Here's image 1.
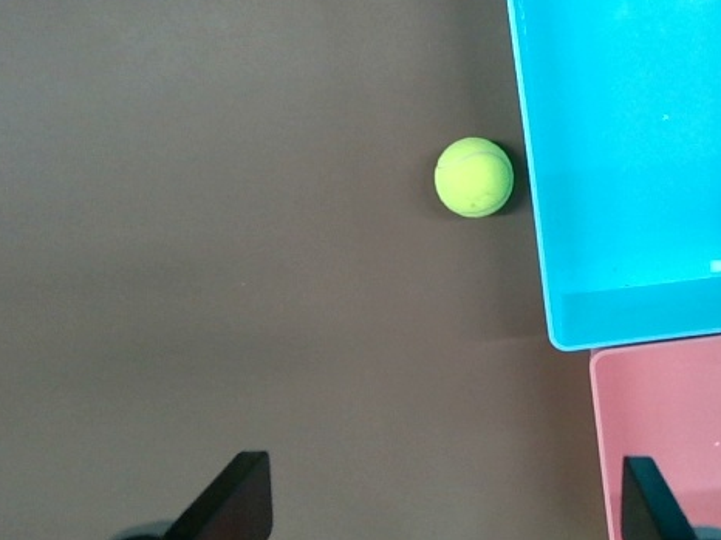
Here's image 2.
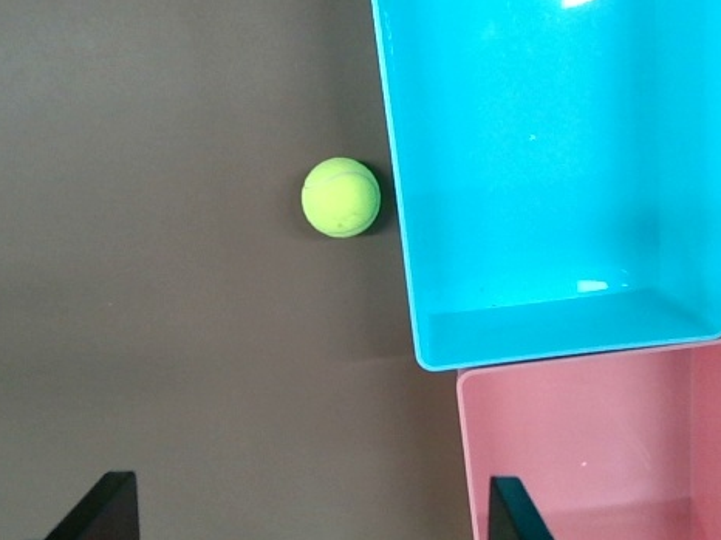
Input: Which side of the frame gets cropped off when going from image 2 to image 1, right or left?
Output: Right.
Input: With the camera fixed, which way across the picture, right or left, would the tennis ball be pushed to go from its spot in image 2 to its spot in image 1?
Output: Right.
